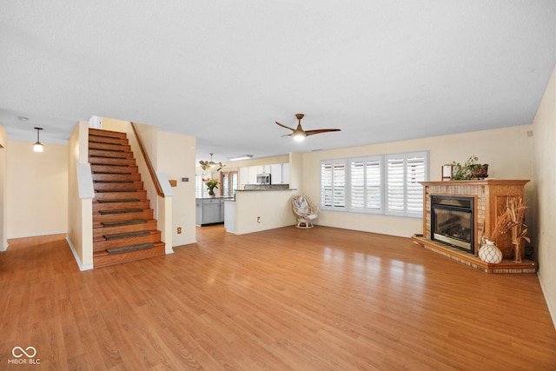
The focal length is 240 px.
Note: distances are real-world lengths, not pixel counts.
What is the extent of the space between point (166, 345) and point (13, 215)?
669 centimetres

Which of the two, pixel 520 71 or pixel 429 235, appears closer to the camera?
pixel 520 71

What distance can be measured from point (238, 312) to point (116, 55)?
2.67 meters

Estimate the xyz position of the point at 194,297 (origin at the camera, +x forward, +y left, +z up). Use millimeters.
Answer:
(2760, 983, -1314)

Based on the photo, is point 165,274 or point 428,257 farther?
point 428,257

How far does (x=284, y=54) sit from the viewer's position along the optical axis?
2018 millimetres

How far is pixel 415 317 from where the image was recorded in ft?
7.64

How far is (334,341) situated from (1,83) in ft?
14.3

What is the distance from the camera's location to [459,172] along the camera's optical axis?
14.8 ft

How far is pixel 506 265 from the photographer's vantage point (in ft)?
11.5

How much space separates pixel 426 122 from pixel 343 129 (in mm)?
1447

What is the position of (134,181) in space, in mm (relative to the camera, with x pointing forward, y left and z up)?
(5383, 3288, 99)

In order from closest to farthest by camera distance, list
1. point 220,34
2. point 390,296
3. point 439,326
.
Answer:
1. point 220,34
2. point 439,326
3. point 390,296

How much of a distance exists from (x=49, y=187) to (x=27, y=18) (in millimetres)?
6326

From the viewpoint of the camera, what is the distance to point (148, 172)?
5156 mm

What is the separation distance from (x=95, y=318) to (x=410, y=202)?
620 centimetres

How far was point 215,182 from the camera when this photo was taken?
863 cm

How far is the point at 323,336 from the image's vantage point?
6.70 ft

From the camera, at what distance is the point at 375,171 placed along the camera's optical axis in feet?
21.0

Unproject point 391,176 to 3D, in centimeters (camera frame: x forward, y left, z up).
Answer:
(609, -293, 22)

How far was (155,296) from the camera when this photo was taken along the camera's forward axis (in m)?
2.77

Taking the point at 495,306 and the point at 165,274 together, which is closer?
the point at 495,306

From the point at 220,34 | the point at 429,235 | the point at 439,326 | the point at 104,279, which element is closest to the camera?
the point at 220,34
